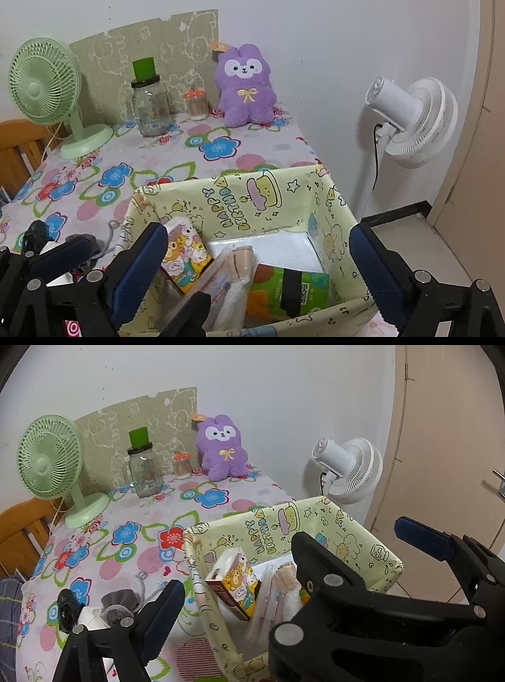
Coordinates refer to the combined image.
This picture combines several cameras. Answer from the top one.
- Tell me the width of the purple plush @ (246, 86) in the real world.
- Approximately 12.9 centimeters
